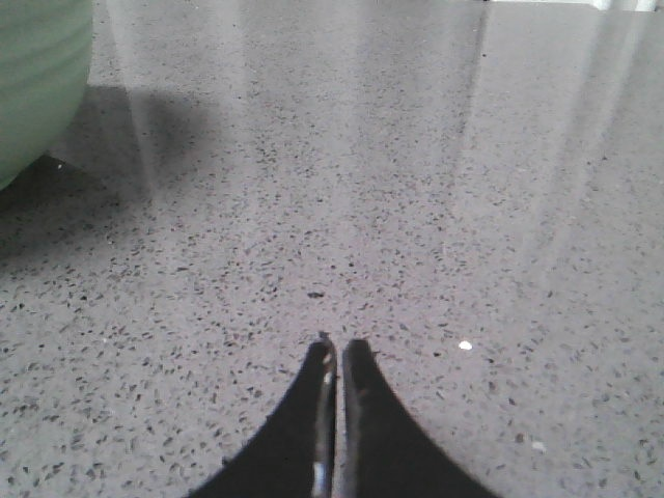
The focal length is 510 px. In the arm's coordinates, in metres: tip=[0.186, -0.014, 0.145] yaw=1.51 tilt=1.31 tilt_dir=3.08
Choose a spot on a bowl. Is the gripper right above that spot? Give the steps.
Bowl: pixel (36, 73)
Going straight down, the gripper lands at: (340, 464)
Offset right in the image ≈ -0.109 m
Offset up in the image ≈ 0.115 m
Image right, in the arm's axes = (cos(yaw), sin(yaw)) = (cos(1.51), sin(1.51)) = (0.061, 0.998)
Image up, in the arm's axes = (-sin(yaw), cos(yaw)) = (-0.998, 0.061)
Move = offset right × image right + offset up × image up = -0.109 × (0.061, 0.998) + 0.115 × (-0.998, 0.061) = (-0.121, -0.102) m
New position = tip + move = (0.186, -0.014) + (-0.121, -0.102) = (0.065, -0.116) m
Length of the move = √((-0.121)² + (-0.102)²) = 0.158 m
Lined up (within 0.02 m)? 0.158 ≥ 0.02, so no
